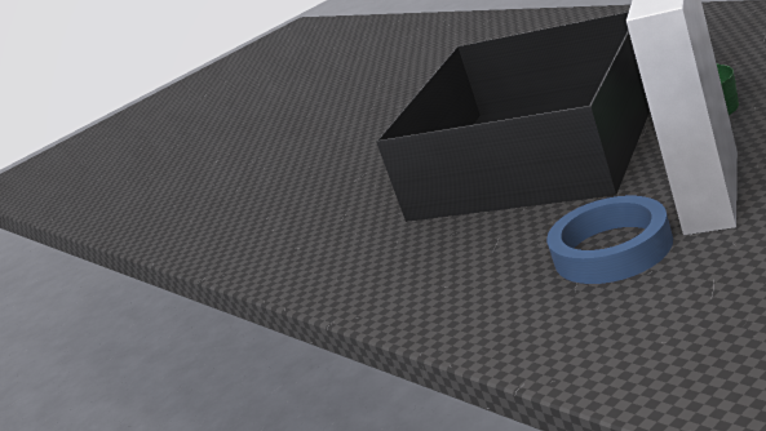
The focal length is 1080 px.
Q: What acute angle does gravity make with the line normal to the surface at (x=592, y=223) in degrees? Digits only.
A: 90
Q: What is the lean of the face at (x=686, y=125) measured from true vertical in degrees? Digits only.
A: 0
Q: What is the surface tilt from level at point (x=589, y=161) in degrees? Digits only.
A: 90
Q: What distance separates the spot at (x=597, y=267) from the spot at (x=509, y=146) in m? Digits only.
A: 0.188
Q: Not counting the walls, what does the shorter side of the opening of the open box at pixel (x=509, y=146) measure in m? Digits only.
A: 0.215
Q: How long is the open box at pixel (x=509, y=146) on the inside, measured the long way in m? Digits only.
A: 0.249
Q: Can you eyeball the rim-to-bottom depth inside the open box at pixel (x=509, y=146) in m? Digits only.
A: 0.089
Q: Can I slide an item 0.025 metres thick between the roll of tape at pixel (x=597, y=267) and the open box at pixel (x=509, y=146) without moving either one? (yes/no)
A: Yes
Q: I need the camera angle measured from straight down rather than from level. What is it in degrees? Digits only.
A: 67
